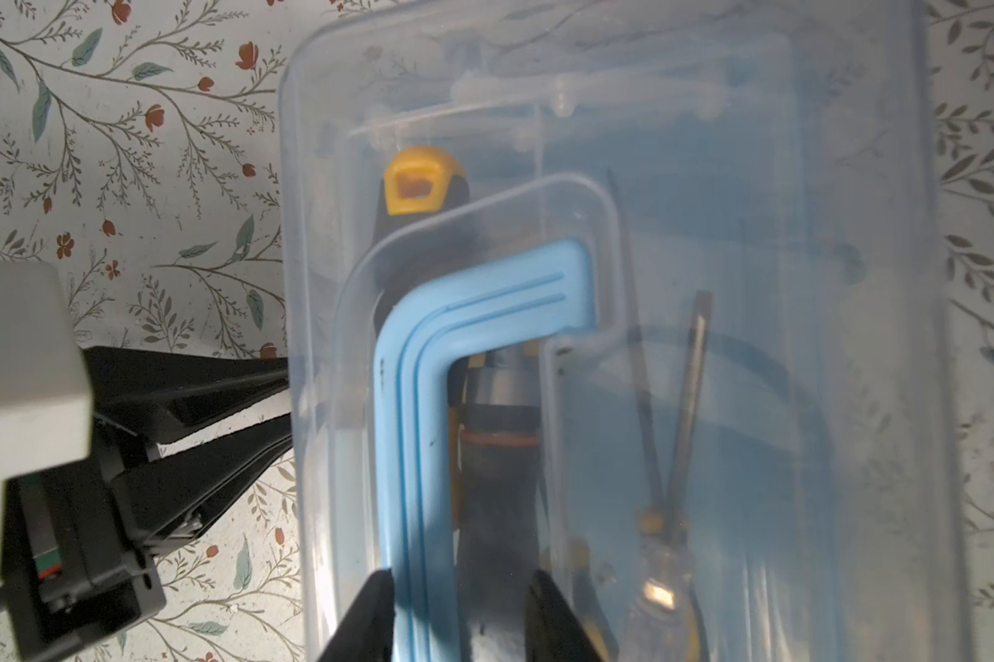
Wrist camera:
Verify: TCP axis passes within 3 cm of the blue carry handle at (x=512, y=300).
No

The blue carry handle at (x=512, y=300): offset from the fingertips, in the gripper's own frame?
1.3 cm right; 5.7 cm up; 2.7 cm forward

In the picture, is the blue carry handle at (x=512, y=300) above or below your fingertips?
Above

